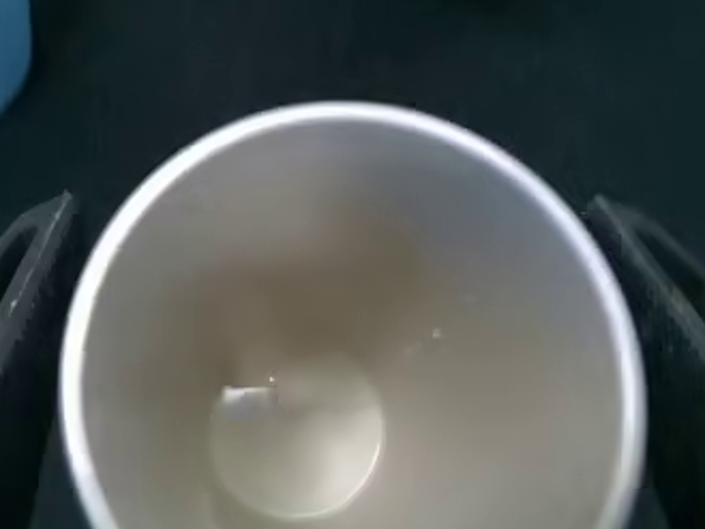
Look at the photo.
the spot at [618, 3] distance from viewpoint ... 24.8cm.
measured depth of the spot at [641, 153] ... 22.9cm.
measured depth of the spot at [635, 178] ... 22.6cm.
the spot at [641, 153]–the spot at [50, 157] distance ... 18.4cm.
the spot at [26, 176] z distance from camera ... 19.9cm.
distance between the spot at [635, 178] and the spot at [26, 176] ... 18.7cm.
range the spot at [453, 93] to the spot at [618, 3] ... 7.1cm.
